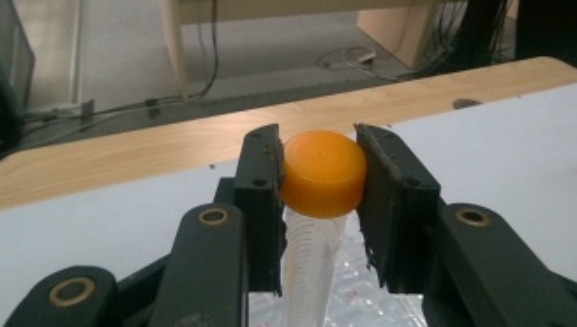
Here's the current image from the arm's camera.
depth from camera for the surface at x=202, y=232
6.8 centimetres
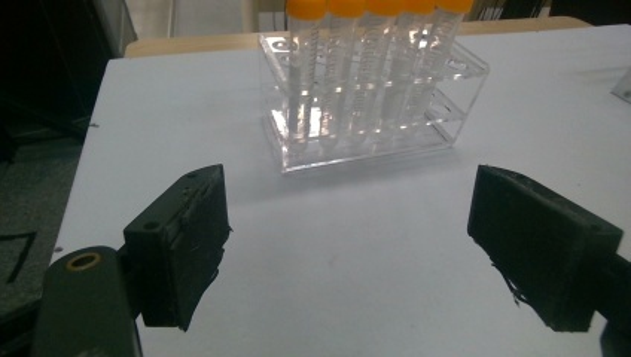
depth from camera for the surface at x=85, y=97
118.7 centimetres
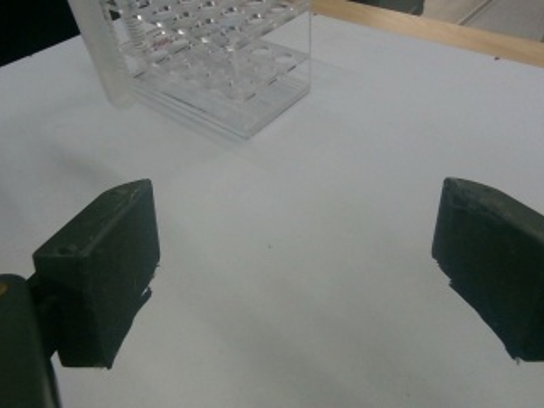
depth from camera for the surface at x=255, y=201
23.4 centimetres
